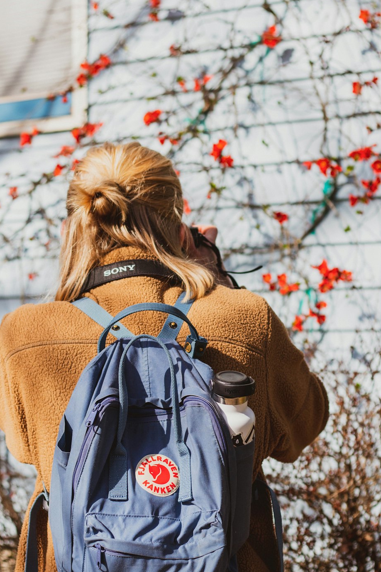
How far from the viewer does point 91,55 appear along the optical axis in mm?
3387

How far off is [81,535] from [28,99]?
10.4 ft

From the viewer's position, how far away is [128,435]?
1.11 m

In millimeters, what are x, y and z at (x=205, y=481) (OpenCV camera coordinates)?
(30, 392, 1049)

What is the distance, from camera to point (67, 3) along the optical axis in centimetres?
343

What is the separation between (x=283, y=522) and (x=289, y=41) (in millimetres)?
2670

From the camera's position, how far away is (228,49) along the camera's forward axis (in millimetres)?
3151

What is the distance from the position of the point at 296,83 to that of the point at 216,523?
269 cm

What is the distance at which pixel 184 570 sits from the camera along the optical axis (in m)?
1.01

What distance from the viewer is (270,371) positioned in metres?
1.30

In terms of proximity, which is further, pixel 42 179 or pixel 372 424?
pixel 42 179

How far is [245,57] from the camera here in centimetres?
313

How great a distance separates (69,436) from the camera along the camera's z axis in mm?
1152

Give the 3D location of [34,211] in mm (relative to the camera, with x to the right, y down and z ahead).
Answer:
(-1025, -487, 3427)

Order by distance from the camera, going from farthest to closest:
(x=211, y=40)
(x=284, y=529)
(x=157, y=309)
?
1. (x=211, y=40)
2. (x=284, y=529)
3. (x=157, y=309)

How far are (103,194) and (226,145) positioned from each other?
196 centimetres

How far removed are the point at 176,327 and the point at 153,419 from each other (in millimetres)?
220

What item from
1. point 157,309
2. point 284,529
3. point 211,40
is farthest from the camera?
point 211,40

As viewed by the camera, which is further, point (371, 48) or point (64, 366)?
point (371, 48)

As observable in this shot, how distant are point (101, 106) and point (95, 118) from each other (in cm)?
8

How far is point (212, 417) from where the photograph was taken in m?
1.09

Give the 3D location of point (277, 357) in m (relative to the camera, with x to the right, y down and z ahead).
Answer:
(0.22, 0.18, 1.32)
